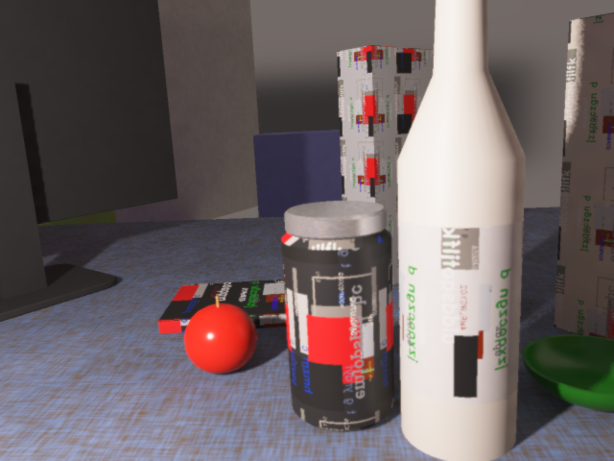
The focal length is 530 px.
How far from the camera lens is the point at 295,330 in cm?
36.4

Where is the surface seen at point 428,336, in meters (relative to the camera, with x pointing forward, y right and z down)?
(0.323, 0.074, 0.065)

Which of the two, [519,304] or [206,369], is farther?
[206,369]

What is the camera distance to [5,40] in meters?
0.669

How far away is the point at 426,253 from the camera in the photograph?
313mm

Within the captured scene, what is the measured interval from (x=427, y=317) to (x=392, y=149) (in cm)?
36.0

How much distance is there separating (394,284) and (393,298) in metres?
0.052

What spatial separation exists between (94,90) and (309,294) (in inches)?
22.76

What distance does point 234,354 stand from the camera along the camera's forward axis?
17.37 inches

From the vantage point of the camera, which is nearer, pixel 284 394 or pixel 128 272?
pixel 284 394

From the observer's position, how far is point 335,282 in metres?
0.340

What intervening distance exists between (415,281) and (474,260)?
0.126 feet

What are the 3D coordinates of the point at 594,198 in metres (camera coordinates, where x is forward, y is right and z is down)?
(0.473, 0.257, -0.029)

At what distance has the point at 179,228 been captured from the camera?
1.127m

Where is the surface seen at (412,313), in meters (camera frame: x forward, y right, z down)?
(0.331, 0.066, 0.052)

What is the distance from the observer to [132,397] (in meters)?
0.431

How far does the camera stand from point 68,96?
0.739m

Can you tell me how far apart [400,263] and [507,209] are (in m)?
0.074

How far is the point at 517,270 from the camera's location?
31.6 cm

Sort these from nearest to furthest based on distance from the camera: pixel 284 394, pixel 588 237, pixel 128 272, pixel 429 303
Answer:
1. pixel 429 303
2. pixel 284 394
3. pixel 588 237
4. pixel 128 272

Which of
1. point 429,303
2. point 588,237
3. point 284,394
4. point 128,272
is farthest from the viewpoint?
point 128,272

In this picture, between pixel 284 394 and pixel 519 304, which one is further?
pixel 284 394

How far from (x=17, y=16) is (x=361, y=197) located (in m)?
0.497
